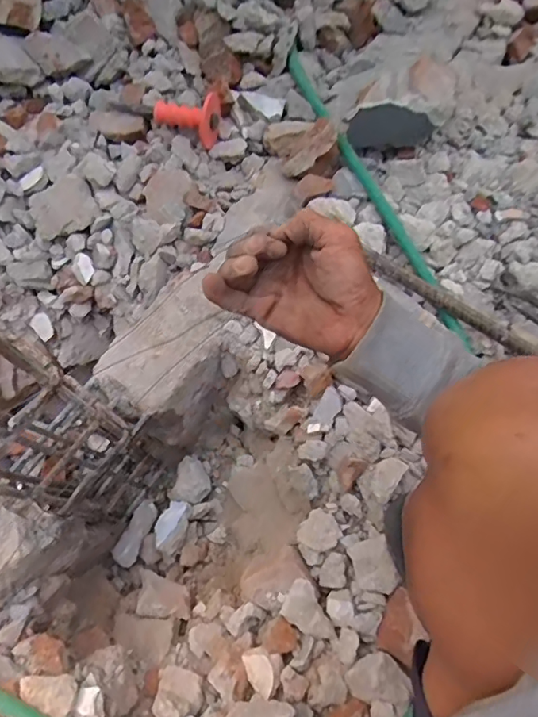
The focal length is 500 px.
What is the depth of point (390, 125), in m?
0.733
